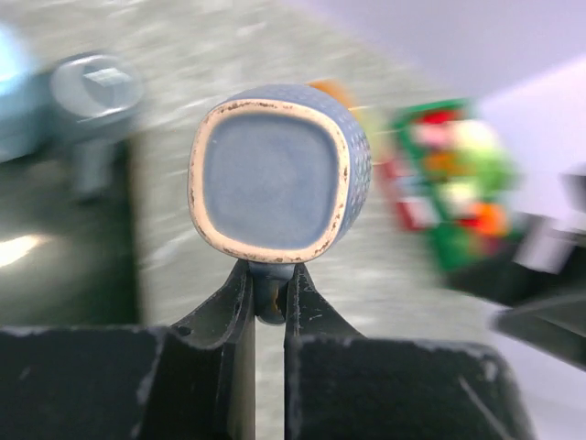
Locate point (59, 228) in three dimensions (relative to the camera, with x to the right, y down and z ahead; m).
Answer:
(-0.226, 0.006, 0.347)

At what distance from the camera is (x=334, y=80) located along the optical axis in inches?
24.66

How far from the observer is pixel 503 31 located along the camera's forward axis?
2.226ft

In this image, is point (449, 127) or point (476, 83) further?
point (476, 83)

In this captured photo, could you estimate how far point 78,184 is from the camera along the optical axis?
1.191 feet

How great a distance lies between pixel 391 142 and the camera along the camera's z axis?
66.0cm

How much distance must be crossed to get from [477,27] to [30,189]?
2.519 ft

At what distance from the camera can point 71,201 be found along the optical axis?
35.7 centimetres

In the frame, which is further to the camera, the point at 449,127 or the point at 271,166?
the point at 449,127

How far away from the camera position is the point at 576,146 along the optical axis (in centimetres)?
73.6

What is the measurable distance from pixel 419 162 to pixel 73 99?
554 millimetres

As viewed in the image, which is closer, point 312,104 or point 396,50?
point 312,104

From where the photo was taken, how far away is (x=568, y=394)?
2.315 feet

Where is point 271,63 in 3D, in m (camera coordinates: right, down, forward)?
(-0.031, -0.243, 0.547)

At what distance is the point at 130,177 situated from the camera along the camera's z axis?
0.396 metres

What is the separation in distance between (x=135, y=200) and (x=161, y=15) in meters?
0.248

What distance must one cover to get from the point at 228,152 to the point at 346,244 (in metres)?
0.492

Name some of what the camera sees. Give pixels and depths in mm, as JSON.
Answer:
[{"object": "blue mug", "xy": [270, 175], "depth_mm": 94}]
